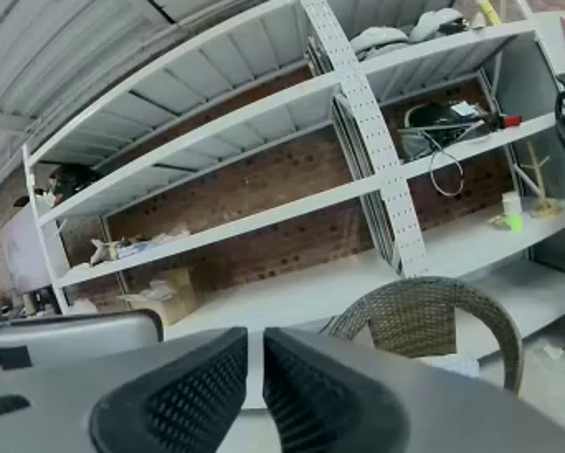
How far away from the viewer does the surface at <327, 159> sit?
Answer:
The camera is 151.8 cm from the surface at <327, 159>.
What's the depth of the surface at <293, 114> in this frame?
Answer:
I'd say 114.7 cm.
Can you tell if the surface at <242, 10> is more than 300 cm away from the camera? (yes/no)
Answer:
no
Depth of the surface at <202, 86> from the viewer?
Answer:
130.8 cm, roughly.
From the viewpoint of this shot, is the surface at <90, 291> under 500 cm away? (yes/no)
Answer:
yes
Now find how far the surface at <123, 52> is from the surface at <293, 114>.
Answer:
Close to 163.3 cm.
